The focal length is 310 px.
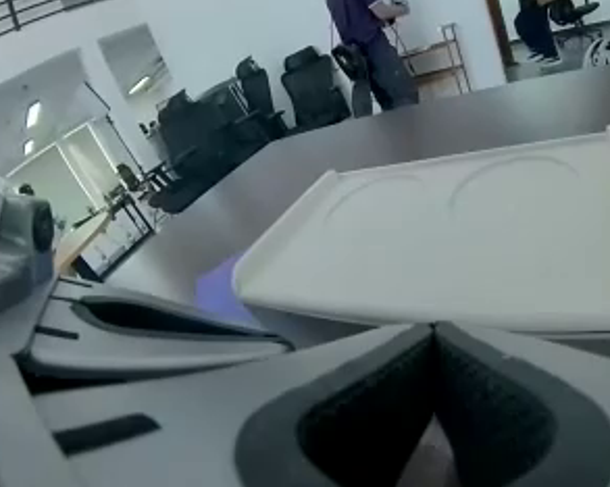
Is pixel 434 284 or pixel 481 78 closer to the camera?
pixel 434 284

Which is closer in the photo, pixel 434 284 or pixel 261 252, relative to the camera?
pixel 434 284

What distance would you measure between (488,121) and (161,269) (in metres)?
0.593

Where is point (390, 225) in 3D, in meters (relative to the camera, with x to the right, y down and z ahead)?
(0.051, -0.010, 0.190)

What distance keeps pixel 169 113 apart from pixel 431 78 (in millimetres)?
2300

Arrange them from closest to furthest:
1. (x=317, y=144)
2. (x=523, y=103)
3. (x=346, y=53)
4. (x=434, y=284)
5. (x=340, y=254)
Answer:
(x=434, y=284)
(x=340, y=254)
(x=523, y=103)
(x=317, y=144)
(x=346, y=53)

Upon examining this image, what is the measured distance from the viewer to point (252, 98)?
8.997 ft

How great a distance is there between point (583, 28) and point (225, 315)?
4.954 metres

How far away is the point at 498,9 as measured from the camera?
95.99 inches

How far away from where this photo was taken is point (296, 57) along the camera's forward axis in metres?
2.699

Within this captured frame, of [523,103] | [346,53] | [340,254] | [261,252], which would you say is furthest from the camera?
[346,53]

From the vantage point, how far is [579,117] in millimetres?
266

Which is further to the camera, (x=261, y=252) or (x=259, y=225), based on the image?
(x=259, y=225)

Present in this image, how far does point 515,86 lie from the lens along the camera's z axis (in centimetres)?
44.1

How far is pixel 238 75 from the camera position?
2702 mm

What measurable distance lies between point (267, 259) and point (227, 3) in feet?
11.752

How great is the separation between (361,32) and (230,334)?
205.7 cm

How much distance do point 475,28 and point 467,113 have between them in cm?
210.2

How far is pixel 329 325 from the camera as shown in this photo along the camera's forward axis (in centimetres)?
17.3

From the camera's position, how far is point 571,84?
335 mm

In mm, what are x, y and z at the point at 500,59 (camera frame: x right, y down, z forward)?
(1410, -1404, 1790)

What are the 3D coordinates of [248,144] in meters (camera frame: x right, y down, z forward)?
(-0.541, -0.872, 2.916)

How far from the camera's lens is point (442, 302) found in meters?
0.128
